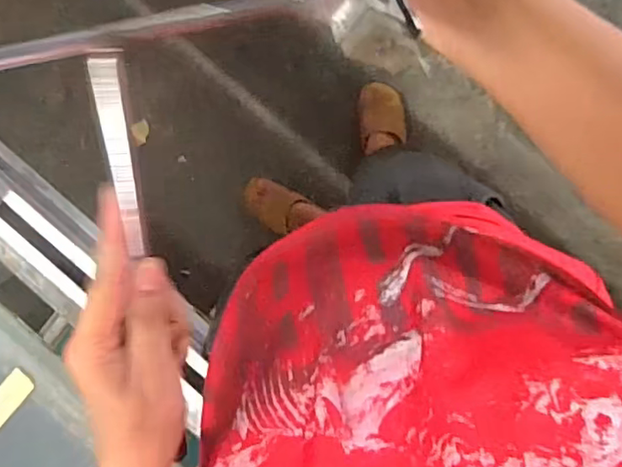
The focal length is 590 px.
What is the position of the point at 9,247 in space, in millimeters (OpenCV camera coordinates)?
(-352, 17, 631)

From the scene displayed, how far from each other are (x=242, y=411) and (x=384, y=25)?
0.715 feet

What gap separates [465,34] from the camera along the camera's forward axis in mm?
373

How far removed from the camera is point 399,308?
0.356 meters

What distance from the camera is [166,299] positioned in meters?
0.307

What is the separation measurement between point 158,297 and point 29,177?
45.4cm

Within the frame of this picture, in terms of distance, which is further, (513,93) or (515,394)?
(513,93)

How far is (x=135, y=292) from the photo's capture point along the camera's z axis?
29.5 centimetres

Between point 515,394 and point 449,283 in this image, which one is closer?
point 515,394

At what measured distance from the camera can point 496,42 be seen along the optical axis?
37.1cm

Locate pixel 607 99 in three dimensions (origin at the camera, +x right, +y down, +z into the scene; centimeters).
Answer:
(15.3, -7.2, 36.0)

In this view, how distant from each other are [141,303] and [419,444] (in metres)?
0.146

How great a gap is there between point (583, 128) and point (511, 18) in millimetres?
74

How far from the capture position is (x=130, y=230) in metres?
0.287

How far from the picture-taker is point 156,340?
302mm

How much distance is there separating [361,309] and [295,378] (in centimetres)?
5.7

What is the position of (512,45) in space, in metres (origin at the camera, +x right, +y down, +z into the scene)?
(0.109, -0.107, 0.369)

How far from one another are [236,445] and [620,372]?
179 mm

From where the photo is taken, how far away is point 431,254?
15.72 inches

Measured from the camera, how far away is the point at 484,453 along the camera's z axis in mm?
248
